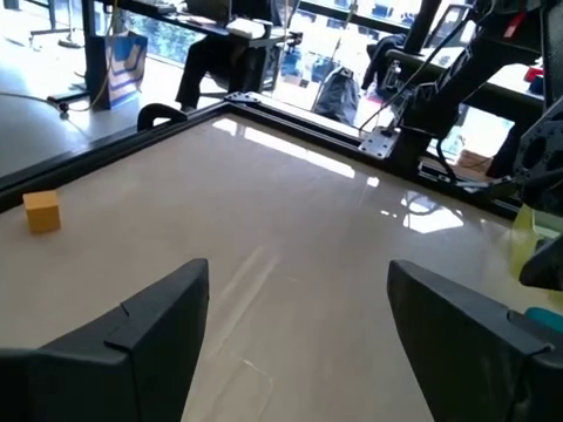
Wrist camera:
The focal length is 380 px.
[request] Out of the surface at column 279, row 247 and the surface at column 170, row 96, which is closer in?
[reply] surface at column 279, row 247
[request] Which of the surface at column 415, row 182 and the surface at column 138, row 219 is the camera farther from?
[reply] surface at column 415, row 182
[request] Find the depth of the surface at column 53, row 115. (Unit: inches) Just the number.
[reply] 104.1
